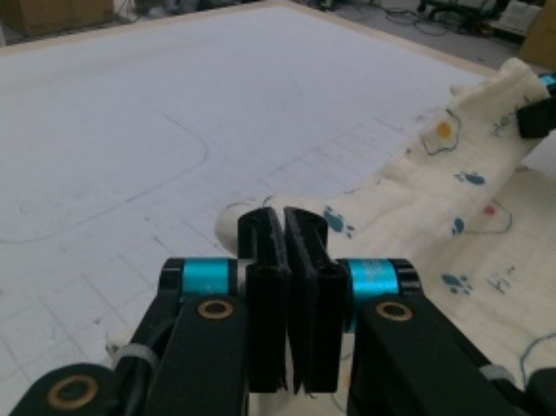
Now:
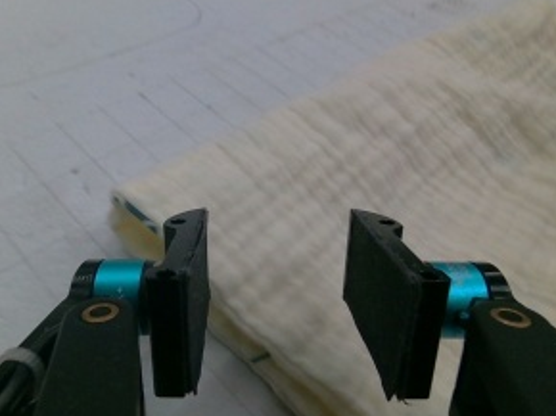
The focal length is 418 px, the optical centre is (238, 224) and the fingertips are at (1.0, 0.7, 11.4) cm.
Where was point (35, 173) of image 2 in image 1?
[62, 326]
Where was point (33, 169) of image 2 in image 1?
[61, 322]
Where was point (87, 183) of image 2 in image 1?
[107, 332]
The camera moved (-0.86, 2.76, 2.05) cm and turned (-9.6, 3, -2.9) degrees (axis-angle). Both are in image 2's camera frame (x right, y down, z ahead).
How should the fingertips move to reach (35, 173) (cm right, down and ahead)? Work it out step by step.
Same point in image 1: (62, 326)
Lens distortion: small
Corrected for the turn = (62, 326) rotated by (9.6, -3, 2.9) degrees = (37, 246)
Disparity in y = 246 - 173 = 73 px
Pixels from centre = 246 - 224 = 22 px
Depth = (focal length * move down - pixels from centre * move ahead) / disparity = (418 * 2.76 - 22 * 2.05) / 73 = (1153.68 - 45.1) / 73 = 1108.58 / 73 = 15.2 cm
Right of the camera = (x - centre x) * depth / focal length = (35 - 238) * 15.2 / 418 = -7.4 cm
Down from the camera = (y - centre y) * depth / focal length = (173 - 224) * 15.2 / 418 = -1.9 cm
Offset = (right, down, depth) - fingertips = (-7.4, -1.9, 15.2) - (1.0, 0.7, 11.4) = (-8.4, -2.6, 3.8) cm
If I closed now, would that point be between the fingertips? no
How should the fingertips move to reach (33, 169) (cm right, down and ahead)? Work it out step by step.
Same point in image 1: (61, 322)
Lens distortion: small
Corrected for the turn = (61, 322) rotated by (9.6, -3, 2.9) degrees = (36, 242)
Disparity in y = 242 - 169 = 73 px
Pixels from centre = 242 - 224 = 18 px
Depth = (focal length * move down - pixels from centre * move ahead) / disparity = (418 * 2.76 - 18 * 2.05) / 73 = (1153.68 - 36.9) / 73 = 1116.78 / 73 = 15.3 cm
Right of the camera = (x - centre x) * depth / focal length = (33 - 238) * 15.3 / 418 = -7.5 cm
Down from the camera = (y - centre y) * depth / focal length = (169 - 224) * 15.3 / 418 = -2.0 cm
Offset = (right, down, depth) - fingertips = (-7.5, -2.0, 15.3) - (1.0, 0.7, 11.4) = (-8.5, -2.7, 3.9) cm
If I closed now, would that point be between the fingertips? no
